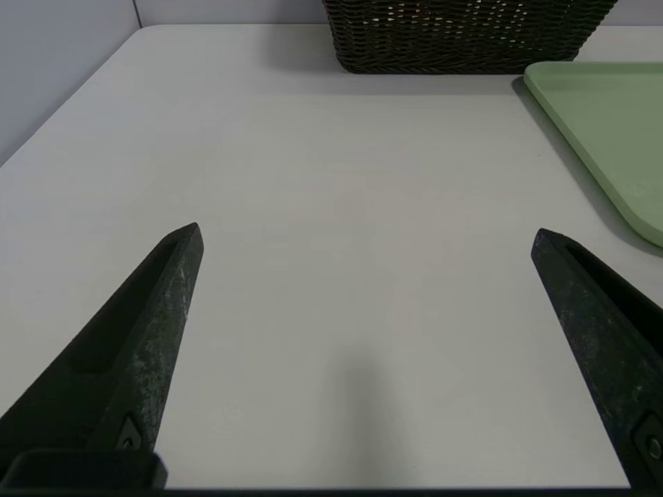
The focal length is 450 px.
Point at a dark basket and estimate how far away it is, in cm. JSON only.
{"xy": [463, 38], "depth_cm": 41.0}
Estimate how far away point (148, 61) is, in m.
0.48
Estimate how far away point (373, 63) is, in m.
0.43
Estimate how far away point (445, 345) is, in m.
0.21
